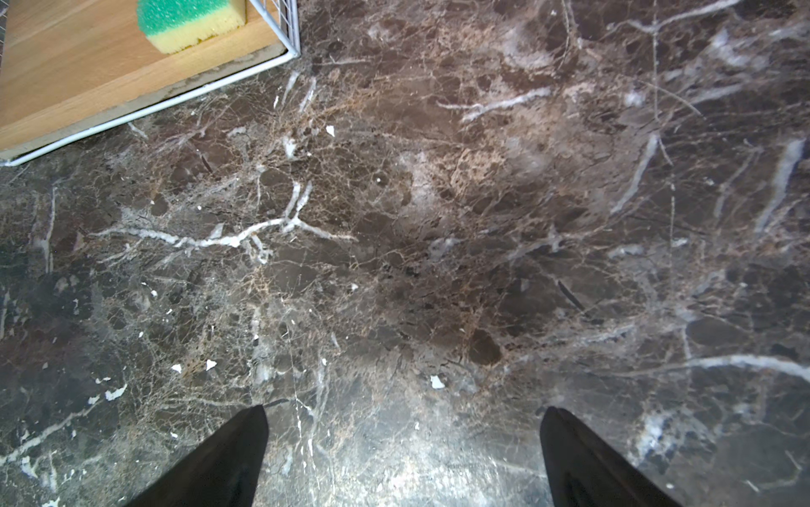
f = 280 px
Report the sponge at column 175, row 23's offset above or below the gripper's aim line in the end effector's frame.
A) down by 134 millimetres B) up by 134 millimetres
B)

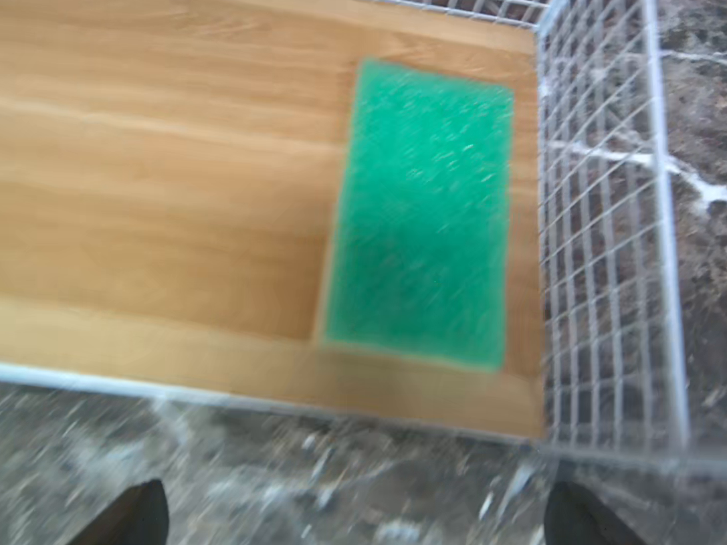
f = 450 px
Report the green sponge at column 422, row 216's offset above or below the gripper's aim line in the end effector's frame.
up by 20 millimetres

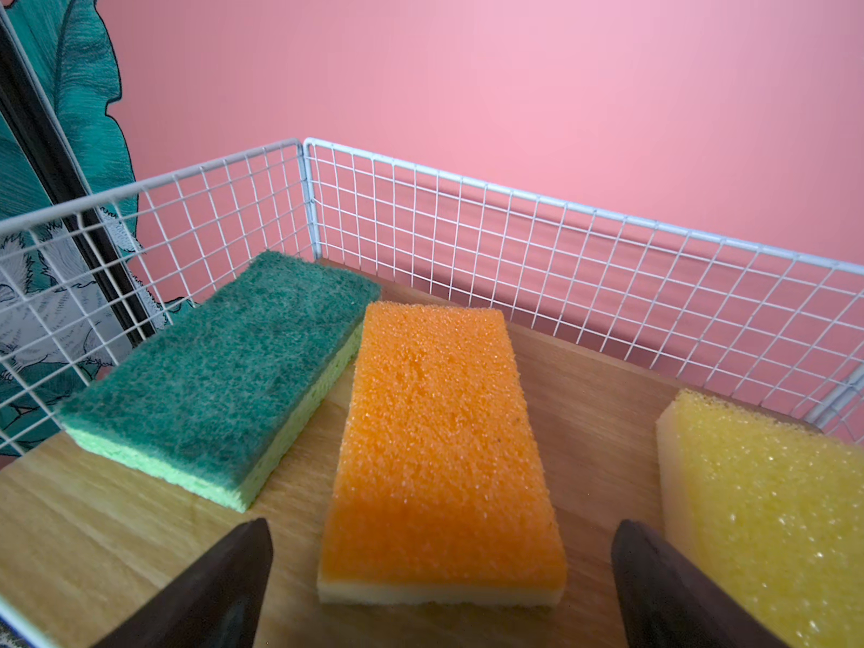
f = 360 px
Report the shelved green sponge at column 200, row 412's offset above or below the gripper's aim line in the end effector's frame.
up by 9 millimetres

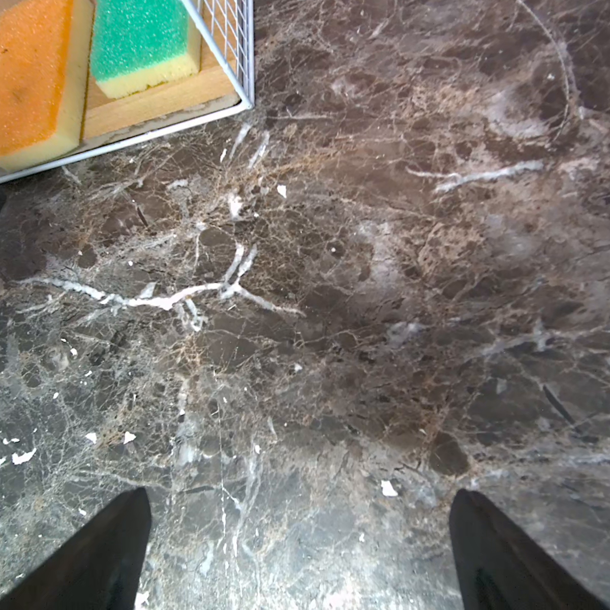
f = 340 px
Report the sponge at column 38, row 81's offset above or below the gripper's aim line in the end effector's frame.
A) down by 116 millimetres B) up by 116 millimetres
B)

